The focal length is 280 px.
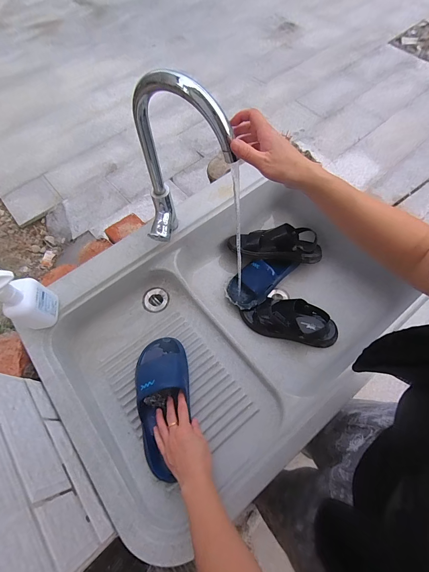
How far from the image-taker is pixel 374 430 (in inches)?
17.15

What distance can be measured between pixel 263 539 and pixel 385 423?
836 millimetres

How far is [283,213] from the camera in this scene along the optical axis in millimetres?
814

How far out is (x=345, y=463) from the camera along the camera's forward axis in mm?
429

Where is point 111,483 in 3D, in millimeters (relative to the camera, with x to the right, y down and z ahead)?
(-165, 316, 447)

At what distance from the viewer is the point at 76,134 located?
70.24 inches

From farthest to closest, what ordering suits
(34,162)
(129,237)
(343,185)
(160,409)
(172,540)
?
1. (34,162)
2. (129,237)
3. (160,409)
4. (172,540)
5. (343,185)

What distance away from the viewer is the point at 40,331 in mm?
561

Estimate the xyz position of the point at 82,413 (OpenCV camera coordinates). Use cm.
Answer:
(-23.9, 23.0, 50.5)

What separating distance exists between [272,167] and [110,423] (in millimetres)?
530

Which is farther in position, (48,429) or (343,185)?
(48,429)

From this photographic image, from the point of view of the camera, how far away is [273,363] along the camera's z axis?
26.88 inches

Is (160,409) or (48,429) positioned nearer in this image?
(48,429)

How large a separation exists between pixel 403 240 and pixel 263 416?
14.59 inches

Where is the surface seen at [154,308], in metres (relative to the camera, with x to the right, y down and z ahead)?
(-0.144, 0.053, 0.667)

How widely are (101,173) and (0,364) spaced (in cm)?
129.7

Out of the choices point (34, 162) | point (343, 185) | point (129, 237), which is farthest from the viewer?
point (34, 162)

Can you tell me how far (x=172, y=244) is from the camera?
2.171 ft

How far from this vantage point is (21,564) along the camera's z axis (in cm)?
26.9

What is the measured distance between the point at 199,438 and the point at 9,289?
40.1 cm

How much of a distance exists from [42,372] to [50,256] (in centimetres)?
116.2

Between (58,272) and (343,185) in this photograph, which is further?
(58,272)

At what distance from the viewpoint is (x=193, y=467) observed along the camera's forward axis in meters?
0.420
